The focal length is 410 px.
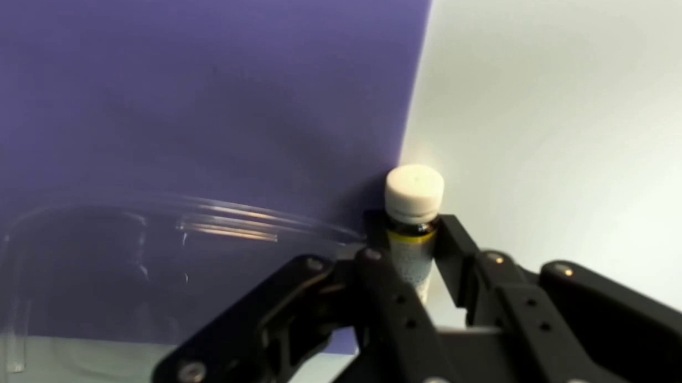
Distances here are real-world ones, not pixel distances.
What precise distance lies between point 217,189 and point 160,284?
0.234ft

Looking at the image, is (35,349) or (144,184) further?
(35,349)

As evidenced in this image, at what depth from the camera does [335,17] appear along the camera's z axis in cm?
13.6

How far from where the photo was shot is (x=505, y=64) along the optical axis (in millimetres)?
148

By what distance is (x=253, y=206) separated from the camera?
18.1 cm

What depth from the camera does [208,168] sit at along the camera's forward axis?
0.553 ft

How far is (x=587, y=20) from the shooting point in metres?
0.140

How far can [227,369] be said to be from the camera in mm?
81

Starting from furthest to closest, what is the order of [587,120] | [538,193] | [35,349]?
[35,349]
[538,193]
[587,120]

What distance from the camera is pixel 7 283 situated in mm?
204

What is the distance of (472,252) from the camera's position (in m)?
0.134

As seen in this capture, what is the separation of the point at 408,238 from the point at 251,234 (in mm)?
74

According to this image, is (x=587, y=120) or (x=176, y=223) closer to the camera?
(x=587, y=120)

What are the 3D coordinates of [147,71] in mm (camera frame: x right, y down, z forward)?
(-69, -43, 144)

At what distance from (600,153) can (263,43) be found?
14.4cm

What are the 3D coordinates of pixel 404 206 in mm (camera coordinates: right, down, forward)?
(25, 6, 160)

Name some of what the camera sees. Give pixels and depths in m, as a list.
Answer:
- bottle [413, 215]: 0.160 m
- table [563, 131]: 0.165 m
- mat [232, 93]: 0.150 m

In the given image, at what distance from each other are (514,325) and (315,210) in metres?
0.108
